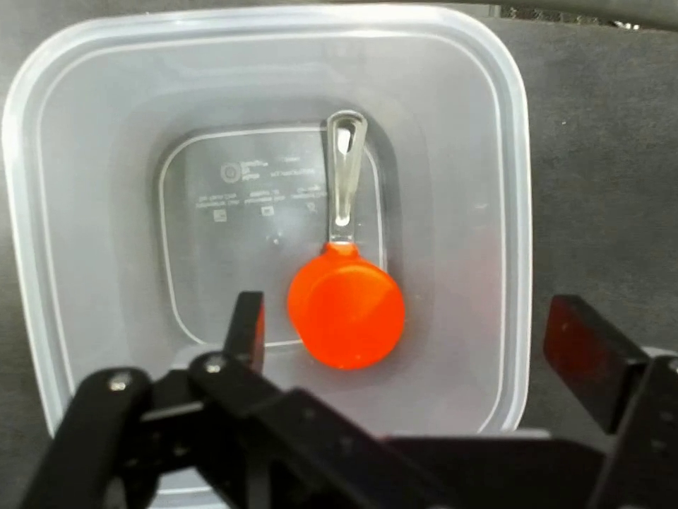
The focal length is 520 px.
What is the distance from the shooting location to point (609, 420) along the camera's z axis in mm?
132

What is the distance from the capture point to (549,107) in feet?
0.920

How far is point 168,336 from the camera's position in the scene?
0.863 feet

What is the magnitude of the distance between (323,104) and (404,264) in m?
0.092

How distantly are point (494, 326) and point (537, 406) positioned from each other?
13.0cm

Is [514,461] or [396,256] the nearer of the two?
[514,461]

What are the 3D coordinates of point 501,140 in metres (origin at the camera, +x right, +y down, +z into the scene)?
(0.057, -0.040, 0.186)

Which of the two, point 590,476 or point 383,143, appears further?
point 383,143

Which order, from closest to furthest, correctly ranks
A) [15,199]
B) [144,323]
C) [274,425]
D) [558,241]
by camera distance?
[274,425], [15,199], [144,323], [558,241]

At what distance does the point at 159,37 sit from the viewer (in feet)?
0.544

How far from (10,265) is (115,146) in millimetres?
77

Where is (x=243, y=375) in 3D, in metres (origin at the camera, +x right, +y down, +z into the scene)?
(-0.020, 0.026, 0.109)

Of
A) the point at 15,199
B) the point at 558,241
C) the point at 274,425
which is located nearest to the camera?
the point at 274,425

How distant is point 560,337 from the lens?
6.10 inches

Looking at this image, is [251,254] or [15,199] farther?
[251,254]

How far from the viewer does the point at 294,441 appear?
0.083m

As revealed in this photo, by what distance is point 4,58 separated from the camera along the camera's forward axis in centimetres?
23.1

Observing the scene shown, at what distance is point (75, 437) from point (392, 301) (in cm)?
16.4

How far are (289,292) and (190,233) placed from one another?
58 mm

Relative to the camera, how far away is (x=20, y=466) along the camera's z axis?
25.9 cm

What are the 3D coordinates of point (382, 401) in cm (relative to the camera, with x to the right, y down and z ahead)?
(2.3, 7.9, 27.8)

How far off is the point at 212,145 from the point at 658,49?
24.1cm

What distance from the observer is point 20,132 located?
0.512 ft
